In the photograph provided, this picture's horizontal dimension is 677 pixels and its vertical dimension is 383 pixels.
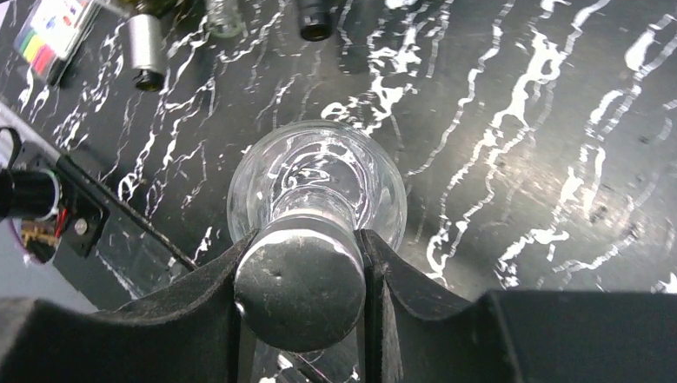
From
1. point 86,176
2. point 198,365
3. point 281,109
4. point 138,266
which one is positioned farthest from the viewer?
point 86,176

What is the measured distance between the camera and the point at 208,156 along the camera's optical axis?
1.287 ft

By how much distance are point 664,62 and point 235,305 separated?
31.1 centimetres

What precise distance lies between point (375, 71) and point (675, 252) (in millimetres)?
248

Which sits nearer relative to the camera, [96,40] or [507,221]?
[507,221]

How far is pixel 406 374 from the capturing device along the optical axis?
0.062 m

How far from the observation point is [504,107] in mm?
287

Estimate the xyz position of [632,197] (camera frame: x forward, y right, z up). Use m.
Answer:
(0.254, 0.197, -0.004)

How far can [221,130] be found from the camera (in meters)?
0.388

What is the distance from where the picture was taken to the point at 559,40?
276mm

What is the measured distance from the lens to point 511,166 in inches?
11.14

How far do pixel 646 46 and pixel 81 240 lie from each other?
0.587 meters

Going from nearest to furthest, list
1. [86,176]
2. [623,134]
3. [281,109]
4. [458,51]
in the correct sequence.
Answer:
[623,134]
[458,51]
[281,109]
[86,176]

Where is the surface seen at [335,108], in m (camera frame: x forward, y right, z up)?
(0.340, -0.003, 0.074)

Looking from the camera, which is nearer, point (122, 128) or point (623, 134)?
point (623, 134)

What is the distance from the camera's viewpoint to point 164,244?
41.5cm

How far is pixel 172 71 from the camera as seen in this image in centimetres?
41.9

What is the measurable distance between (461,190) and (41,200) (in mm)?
479

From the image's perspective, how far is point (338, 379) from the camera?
32.5cm

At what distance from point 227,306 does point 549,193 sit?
0.261 meters

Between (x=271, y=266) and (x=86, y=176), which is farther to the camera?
(x=86, y=176)

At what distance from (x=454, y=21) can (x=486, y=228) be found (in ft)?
0.551

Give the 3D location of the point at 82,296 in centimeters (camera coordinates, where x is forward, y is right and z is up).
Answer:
(45.7, -31.7, -13.0)
